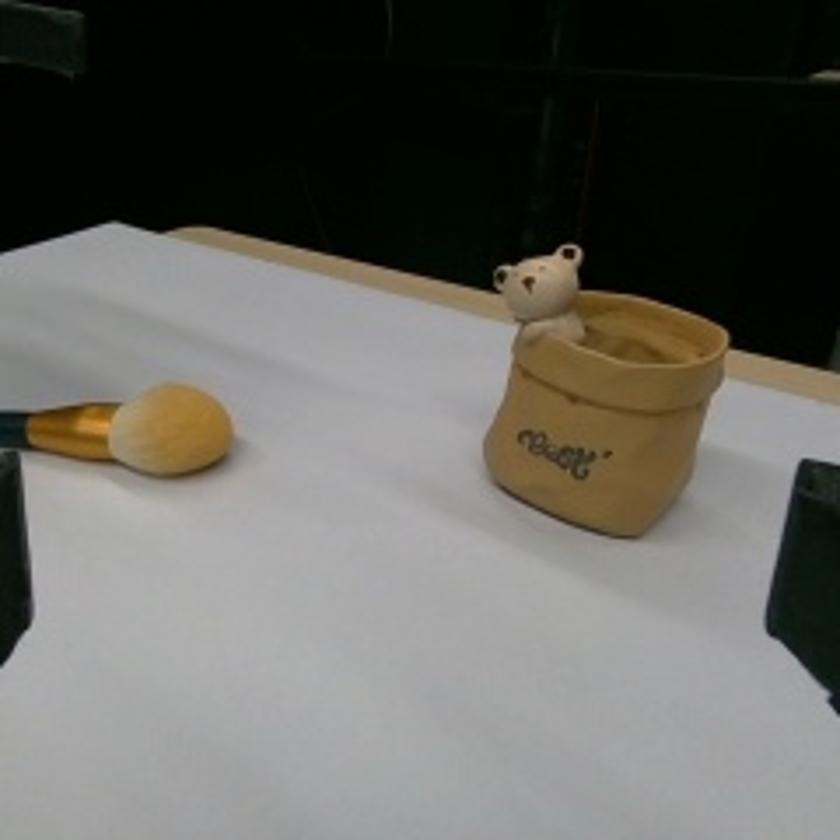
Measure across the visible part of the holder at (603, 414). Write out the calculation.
Actual size ~ 9.8 cm
Opposite edges: (547, 512), (619, 296)
Size in the image = sqrt((619 - 547)**2 + (512 - 296)**2) = 228 px
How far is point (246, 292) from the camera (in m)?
0.554
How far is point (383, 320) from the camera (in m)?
0.505
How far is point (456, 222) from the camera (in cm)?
148.0
